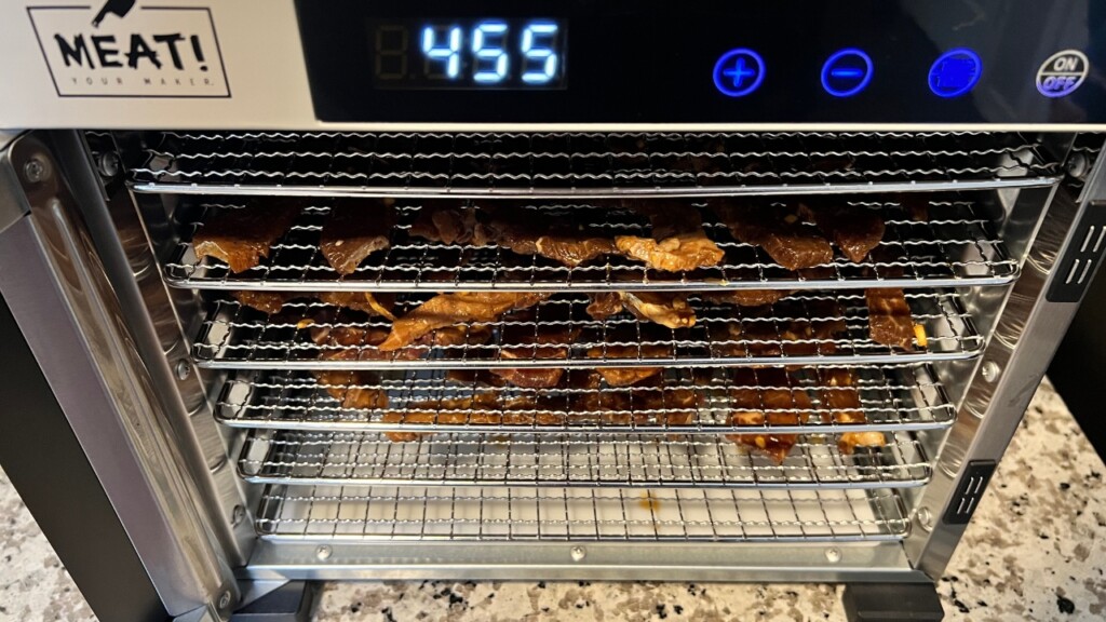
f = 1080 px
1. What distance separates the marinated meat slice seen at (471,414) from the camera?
about 49.4 centimeters
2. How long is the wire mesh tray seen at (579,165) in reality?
about 35.2 centimeters
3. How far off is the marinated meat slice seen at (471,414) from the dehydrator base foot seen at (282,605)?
about 11.9 centimeters
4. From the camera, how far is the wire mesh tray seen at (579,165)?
about 42.2 centimeters
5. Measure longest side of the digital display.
about 5.9 centimeters
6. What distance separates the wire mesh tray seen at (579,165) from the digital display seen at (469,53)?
about 9.8 centimeters
